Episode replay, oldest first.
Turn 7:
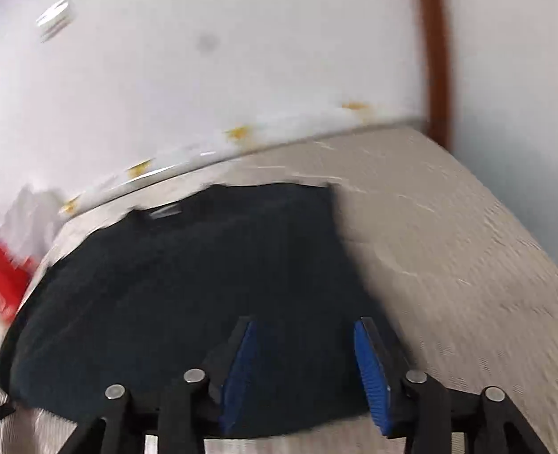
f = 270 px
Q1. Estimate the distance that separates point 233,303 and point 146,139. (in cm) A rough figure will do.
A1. Around 52 cm

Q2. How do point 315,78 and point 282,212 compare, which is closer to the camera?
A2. Point 282,212

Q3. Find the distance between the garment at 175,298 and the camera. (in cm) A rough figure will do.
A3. Around 23 cm

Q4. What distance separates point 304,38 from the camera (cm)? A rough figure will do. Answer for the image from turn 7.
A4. Around 46 cm

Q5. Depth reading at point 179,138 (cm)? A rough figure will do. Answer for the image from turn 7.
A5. Around 57 cm

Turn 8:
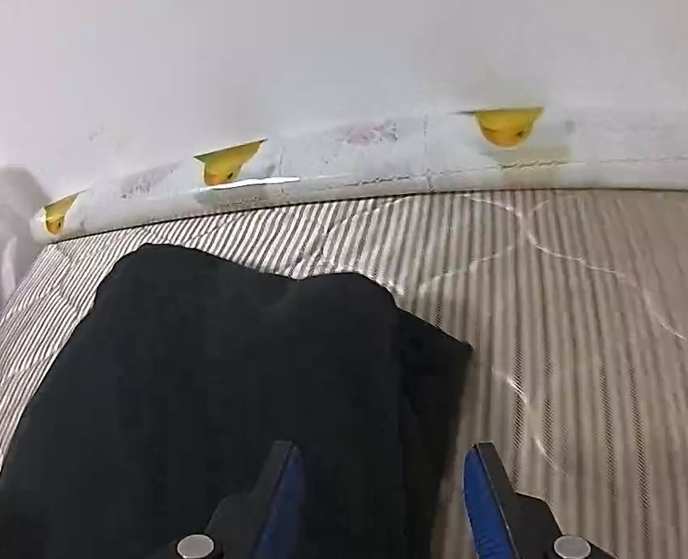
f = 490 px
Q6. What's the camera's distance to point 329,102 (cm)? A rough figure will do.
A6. Around 40 cm

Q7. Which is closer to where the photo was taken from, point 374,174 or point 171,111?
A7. Point 374,174

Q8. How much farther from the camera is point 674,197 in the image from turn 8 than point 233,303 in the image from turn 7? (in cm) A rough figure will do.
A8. 9 cm

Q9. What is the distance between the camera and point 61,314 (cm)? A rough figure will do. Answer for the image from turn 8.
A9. Around 41 cm

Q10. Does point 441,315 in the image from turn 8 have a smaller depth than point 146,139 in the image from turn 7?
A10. Yes

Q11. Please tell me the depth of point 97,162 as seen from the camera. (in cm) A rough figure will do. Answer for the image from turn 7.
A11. Around 58 cm

